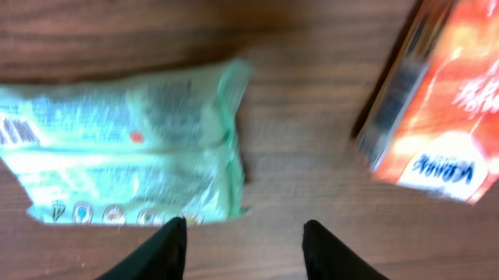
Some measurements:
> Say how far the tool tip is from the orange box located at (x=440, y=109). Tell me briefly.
Around 8.5 cm, I'd say.
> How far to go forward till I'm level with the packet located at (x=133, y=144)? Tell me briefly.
Around 3.3 cm to go.
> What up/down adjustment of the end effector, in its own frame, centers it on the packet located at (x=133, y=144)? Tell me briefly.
Looks like 2.0 cm up.
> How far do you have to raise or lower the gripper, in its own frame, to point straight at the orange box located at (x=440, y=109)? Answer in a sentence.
Move 4.3 cm up.
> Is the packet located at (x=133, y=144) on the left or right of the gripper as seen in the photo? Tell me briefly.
My answer: left.
